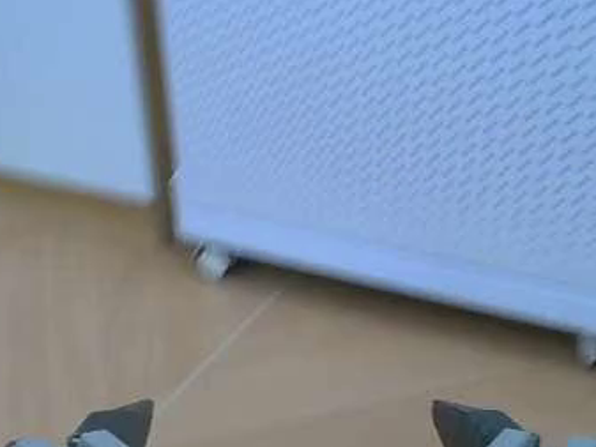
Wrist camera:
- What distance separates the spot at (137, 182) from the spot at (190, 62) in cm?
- 21.9cm.
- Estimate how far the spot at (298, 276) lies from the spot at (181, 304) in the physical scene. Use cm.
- 15.6cm.
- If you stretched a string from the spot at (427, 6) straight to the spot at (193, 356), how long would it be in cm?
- 42.3cm.
